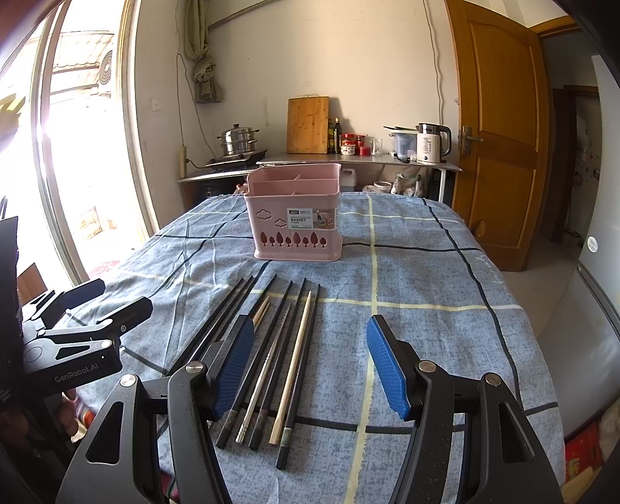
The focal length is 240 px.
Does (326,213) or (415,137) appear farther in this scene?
(415,137)

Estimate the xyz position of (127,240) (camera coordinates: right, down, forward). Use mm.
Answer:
(-1965, -220, 2038)

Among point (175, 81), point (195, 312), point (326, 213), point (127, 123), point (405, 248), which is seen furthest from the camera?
point (175, 81)

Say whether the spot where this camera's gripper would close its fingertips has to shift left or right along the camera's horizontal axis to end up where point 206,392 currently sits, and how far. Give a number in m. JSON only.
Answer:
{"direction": "left", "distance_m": 0.036}

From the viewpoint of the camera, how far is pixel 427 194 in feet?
4.965

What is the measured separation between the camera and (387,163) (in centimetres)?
117.8

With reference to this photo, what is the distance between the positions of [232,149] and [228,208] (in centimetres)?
103.8

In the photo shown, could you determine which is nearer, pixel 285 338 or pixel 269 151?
pixel 285 338

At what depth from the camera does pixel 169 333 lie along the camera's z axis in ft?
0.839

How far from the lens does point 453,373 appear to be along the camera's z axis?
0.184 metres

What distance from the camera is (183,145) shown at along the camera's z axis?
143.3cm

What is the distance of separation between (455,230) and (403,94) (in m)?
1.443

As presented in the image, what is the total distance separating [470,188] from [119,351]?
165.5cm

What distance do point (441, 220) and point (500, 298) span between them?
11.59 inches

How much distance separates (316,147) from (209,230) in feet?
4.312

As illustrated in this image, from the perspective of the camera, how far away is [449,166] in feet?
3.608

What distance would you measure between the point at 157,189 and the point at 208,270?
53.41 inches

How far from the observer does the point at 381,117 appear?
4.660 feet

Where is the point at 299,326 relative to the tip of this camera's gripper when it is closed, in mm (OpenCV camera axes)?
(-11, 39, 136)

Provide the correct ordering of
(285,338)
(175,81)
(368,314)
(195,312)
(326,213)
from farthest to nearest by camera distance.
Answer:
(175,81) → (326,213) → (195,312) → (368,314) → (285,338)

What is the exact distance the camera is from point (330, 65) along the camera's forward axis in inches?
50.94

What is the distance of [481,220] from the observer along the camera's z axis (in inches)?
50.33

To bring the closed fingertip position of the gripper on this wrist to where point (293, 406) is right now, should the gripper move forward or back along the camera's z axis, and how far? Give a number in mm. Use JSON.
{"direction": "forward", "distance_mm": 49}

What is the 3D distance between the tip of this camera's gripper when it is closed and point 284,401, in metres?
0.106

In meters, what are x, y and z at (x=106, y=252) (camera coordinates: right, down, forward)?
(-2.492, -0.097, 2.158)

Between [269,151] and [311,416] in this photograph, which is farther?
[269,151]

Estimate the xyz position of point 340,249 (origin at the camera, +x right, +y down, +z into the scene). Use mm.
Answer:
(53, -19, 397)
